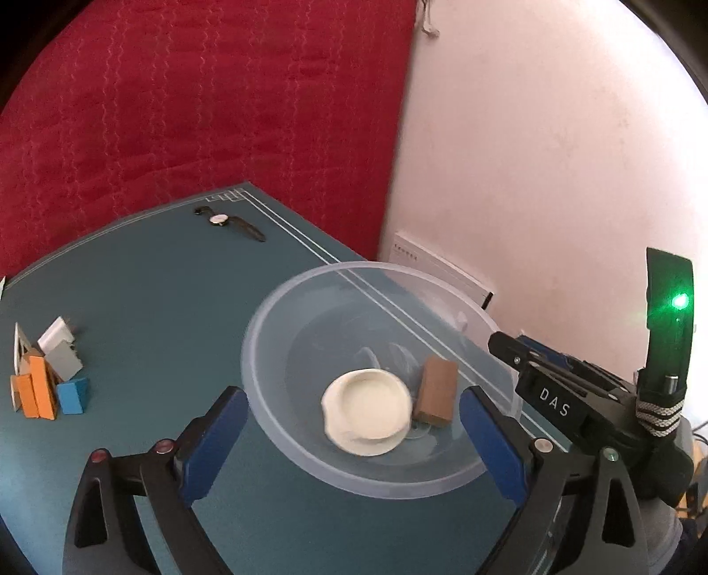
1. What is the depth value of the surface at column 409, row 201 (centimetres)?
84.0 cm
